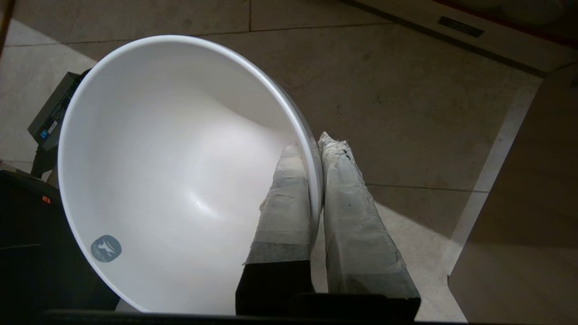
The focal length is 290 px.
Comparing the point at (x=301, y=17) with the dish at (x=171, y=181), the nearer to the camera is the dish at (x=171, y=181).
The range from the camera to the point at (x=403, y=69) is 59.2 centimeters.
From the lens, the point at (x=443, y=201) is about 59.0 centimeters away.
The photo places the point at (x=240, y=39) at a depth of 67.3 centimeters.
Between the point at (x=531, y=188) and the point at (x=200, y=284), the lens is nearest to the point at (x=200, y=284).
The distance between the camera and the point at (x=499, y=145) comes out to 55.8 centimeters.
